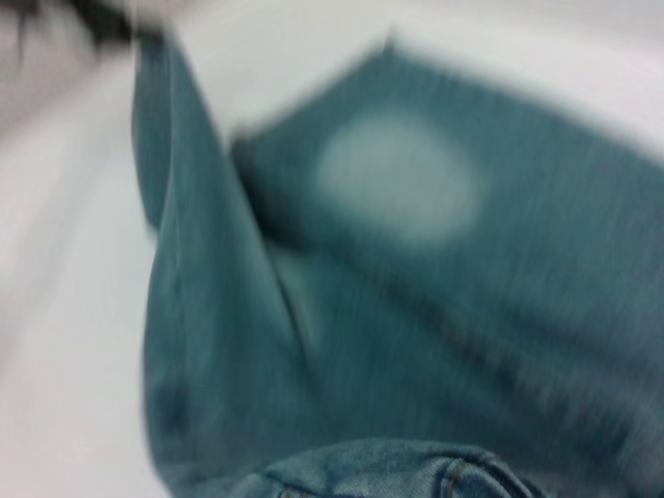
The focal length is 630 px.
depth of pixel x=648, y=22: 459 mm
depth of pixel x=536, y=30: 505 mm
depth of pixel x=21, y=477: 397 mm
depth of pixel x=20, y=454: 410 mm
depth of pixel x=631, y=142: 410 mm
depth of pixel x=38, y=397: 437 mm
